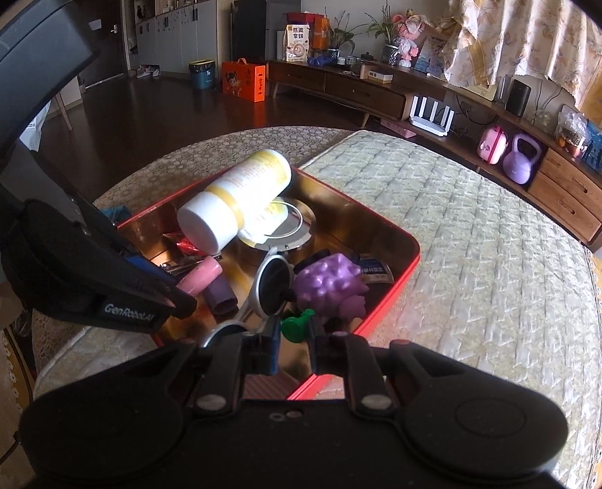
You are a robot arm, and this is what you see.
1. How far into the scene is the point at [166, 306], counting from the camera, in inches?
Its depth is about 5 inches.
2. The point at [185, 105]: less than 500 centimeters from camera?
yes
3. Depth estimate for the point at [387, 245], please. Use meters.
Approximately 0.22 meters.
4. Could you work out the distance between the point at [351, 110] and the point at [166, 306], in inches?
Roughly 85 inches in a straight line.
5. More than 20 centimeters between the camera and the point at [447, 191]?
yes
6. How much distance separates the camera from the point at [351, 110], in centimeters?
The depth is 189 centimeters.
